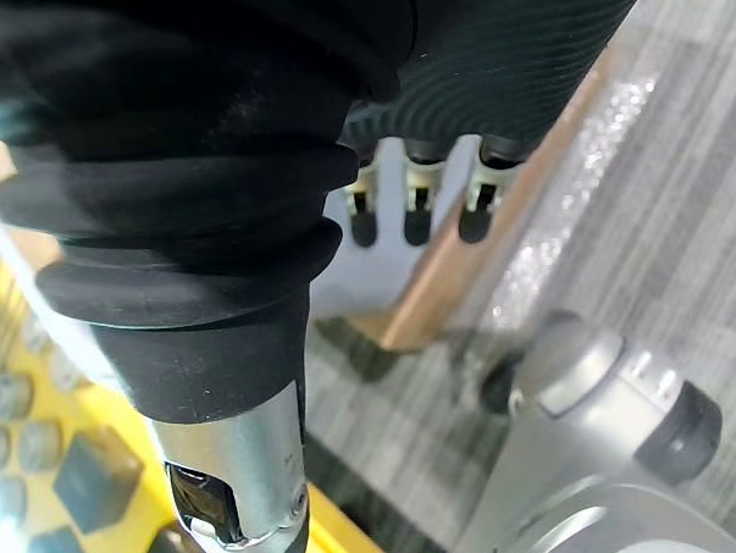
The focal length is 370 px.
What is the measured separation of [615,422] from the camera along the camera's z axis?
20.0 cm

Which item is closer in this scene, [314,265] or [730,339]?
[314,265]

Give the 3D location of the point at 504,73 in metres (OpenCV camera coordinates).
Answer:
(0.030, -0.045, 0.084)

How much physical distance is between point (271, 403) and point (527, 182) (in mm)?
564

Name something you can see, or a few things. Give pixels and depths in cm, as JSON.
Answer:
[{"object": "floor", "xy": [670, 228], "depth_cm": 49.2}]

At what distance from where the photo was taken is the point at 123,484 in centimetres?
53.6

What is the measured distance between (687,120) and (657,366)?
46.8cm

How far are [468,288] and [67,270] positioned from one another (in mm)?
562

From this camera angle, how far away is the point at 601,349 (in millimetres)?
218

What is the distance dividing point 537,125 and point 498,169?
35mm

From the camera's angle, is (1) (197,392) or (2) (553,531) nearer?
(1) (197,392)

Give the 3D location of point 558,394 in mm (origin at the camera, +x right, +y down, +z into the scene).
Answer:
(117, 73, 223)

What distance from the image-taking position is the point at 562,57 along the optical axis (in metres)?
0.082

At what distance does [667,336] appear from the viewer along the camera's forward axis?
482mm

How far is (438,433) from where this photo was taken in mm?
586

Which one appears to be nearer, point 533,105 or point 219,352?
point 219,352

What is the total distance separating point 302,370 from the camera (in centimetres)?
8.8

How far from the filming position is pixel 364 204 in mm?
169
